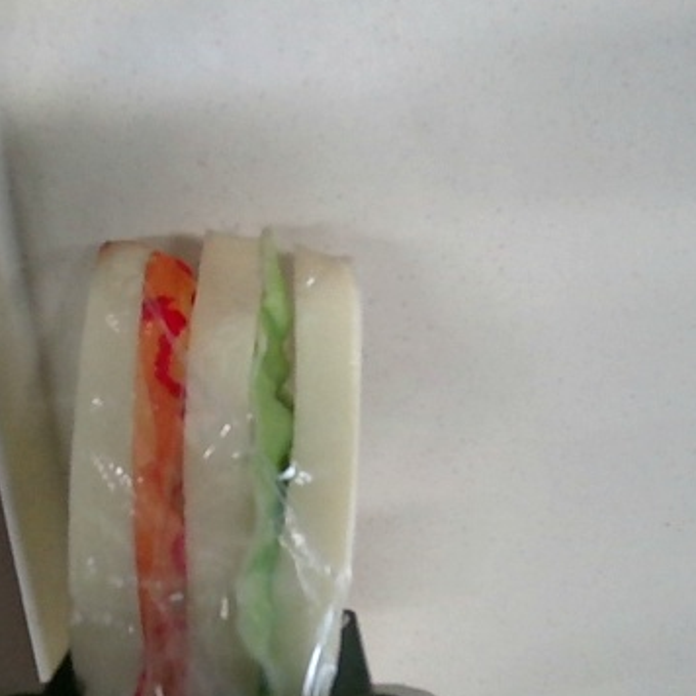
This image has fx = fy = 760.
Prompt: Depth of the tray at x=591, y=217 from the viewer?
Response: 0.164 m.

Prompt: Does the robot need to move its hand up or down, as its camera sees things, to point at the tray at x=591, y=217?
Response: Up.

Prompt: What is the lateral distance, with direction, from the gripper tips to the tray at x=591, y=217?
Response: Right 0.079 m.

